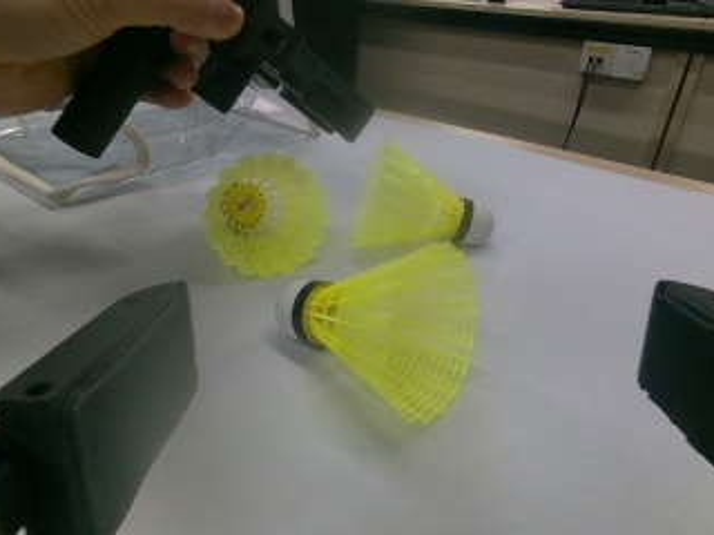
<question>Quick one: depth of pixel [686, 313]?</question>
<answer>7.9 cm</answer>
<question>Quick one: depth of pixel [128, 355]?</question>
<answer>6.6 cm</answer>
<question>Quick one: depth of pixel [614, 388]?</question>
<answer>19.2 cm</answer>
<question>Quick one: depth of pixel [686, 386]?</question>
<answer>8.0 cm</answer>
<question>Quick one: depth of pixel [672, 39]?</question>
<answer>120.4 cm</answer>
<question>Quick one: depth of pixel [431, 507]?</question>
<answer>14.8 cm</answer>
